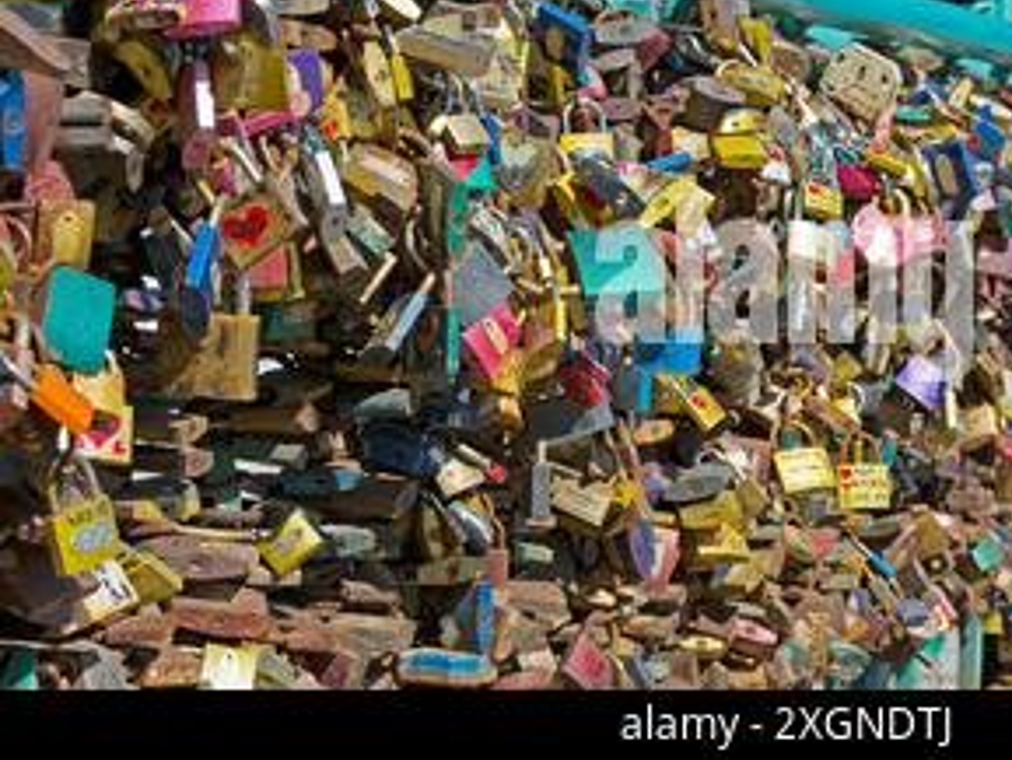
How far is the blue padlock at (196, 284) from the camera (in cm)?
296.5
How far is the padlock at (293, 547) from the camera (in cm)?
333.6
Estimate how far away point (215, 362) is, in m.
3.037
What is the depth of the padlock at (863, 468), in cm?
513.1
